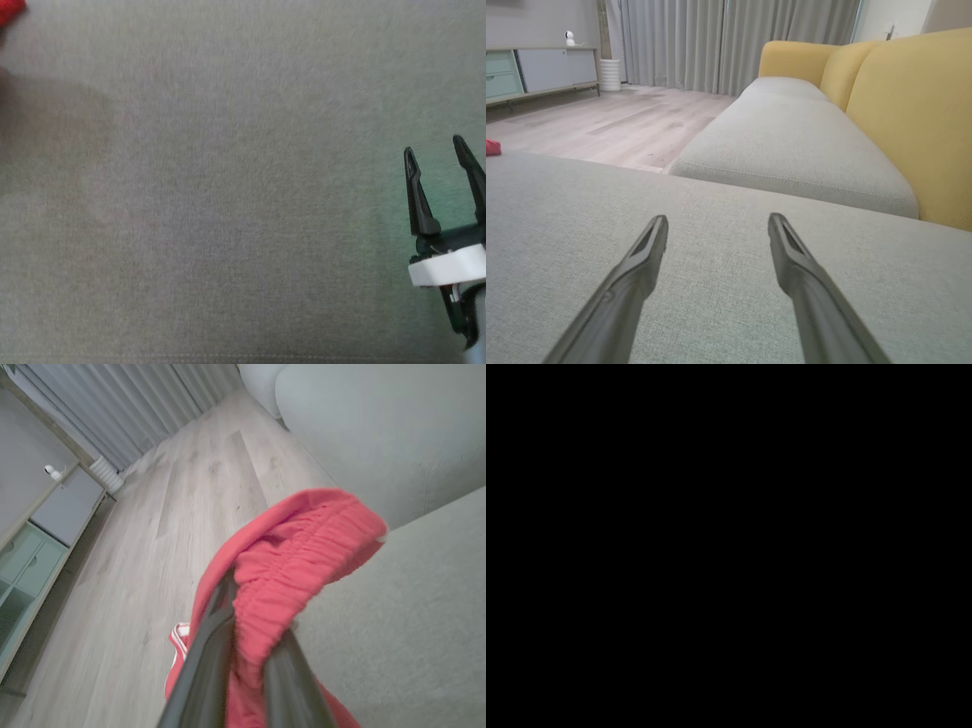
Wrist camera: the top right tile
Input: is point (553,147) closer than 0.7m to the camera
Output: No
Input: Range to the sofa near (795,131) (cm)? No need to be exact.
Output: 71cm
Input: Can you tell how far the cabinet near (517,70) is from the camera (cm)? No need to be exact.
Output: 185cm
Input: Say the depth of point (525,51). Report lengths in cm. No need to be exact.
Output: 187cm
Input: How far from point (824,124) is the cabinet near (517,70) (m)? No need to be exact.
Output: 2.29m
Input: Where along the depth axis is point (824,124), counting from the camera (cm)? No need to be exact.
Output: 84cm
